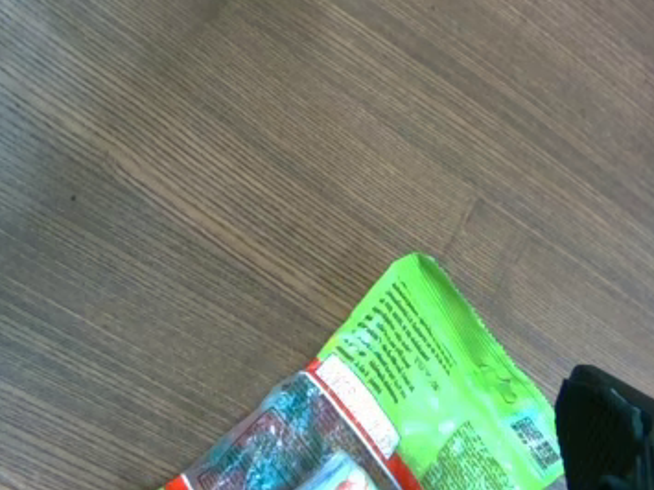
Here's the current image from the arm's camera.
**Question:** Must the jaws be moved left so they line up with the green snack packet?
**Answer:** No.

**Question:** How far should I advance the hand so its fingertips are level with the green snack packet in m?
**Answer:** The forward distance from the fingertips along the tool axis to the green snack packet is 0.124 m.

